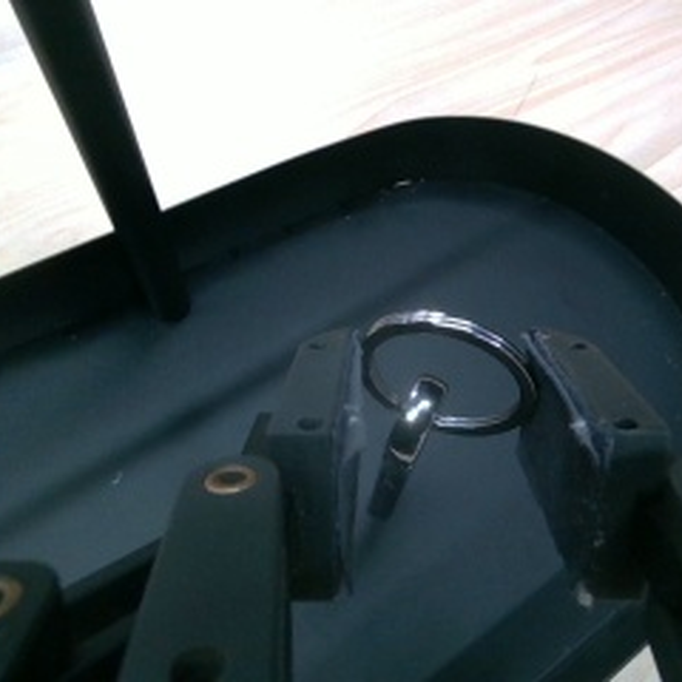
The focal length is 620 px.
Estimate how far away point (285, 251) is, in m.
0.20
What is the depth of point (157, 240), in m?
0.15
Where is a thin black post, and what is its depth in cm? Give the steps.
Position in the image: (106, 143)
Endpoints: (87, 163), (136, 141)
Size in the image = √((136 - 87)² + (163 - 141)²) = 54 px
Actual size ≈ 1.1 cm
Distance = focal length · actual size / size in the image = 620 · 1.1 / 54 = 12.6 cm
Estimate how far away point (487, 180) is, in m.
0.23
